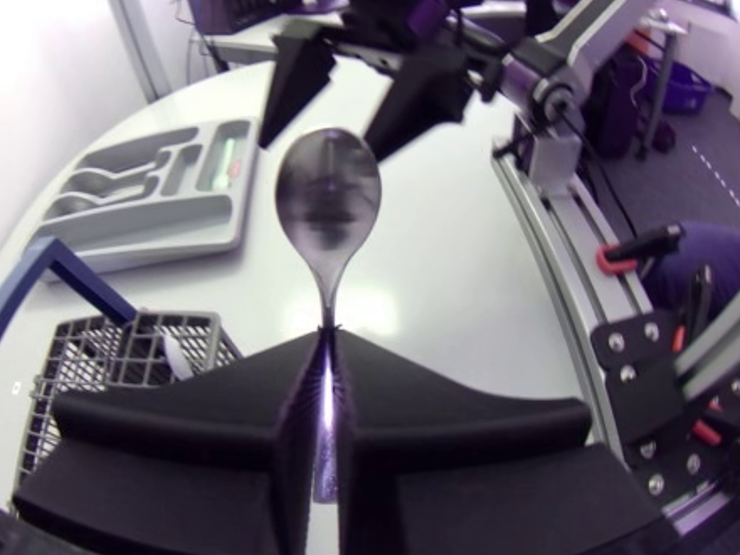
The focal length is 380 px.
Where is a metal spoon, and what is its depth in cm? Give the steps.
Location: (327, 177)
Endpoints: (275, 206), (363, 240)
Apparent size = sqrt((363 - 275)^2 + (240 - 206)^2) = 94 px
Physical size: about 2.5 cm
Depth = focal length * physical size / apparent size = 380 * 2.5 / 94 = 10.1 cm
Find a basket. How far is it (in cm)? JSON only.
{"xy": [103, 357], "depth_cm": 20.6}
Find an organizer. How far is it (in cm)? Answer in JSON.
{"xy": [148, 207], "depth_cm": 45.1}
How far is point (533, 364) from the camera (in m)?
0.275
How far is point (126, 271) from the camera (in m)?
0.434
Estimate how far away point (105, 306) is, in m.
0.206
